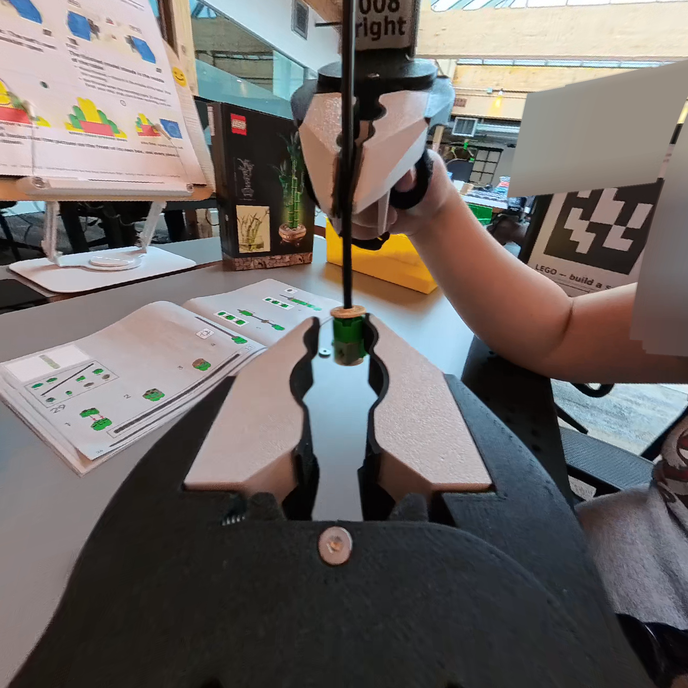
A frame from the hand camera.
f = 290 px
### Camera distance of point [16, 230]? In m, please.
2.489 m

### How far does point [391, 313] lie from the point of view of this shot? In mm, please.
501 mm

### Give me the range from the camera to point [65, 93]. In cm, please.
35.7 cm

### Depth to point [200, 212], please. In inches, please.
116.8 in

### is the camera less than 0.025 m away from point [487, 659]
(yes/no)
No

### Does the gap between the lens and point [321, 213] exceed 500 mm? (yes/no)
Yes

